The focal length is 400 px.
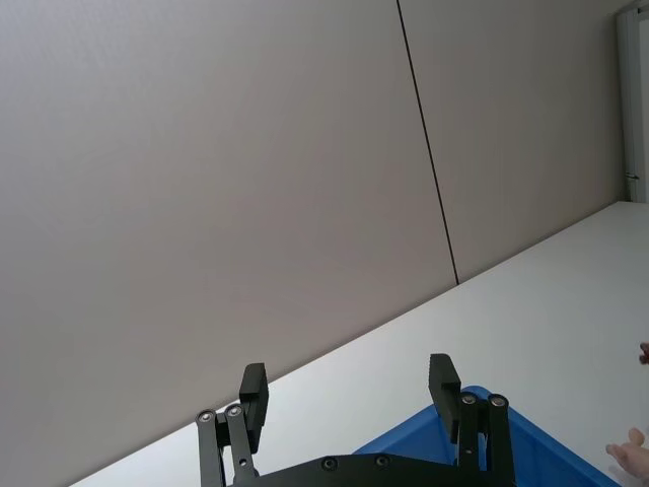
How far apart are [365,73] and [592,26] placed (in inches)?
17.97

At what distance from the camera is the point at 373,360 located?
0.556 metres

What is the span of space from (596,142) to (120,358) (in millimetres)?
879

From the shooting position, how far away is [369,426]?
447 millimetres

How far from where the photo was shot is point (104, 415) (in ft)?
1.653

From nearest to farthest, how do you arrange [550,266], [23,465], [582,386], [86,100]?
[582,386], [86,100], [23,465], [550,266]

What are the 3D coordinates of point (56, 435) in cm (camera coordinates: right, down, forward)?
(-33.2, 24.3, 48.6)

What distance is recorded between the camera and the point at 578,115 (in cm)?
72.1

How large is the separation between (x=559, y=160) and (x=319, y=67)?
19.01 inches

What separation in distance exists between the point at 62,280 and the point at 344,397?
14.39 inches

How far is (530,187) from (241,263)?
1.718 ft

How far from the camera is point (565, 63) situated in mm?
688

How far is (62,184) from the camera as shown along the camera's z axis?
0.444 metres

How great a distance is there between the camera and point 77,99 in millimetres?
437

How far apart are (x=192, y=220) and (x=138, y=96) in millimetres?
156

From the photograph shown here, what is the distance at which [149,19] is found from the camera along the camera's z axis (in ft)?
1.474

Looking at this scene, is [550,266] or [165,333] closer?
[165,333]

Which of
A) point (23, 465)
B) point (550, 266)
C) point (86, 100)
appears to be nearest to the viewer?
point (86, 100)

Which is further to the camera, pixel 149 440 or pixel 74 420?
pixel 149 440

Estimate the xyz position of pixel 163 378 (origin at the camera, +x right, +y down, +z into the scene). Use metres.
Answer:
(-0.215, 0.186, 0.525)

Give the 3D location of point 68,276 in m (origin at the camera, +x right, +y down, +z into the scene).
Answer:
(-0.301, 0.045, 0.462)

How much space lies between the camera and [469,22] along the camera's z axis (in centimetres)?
60.3

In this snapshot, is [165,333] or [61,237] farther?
[165,333]
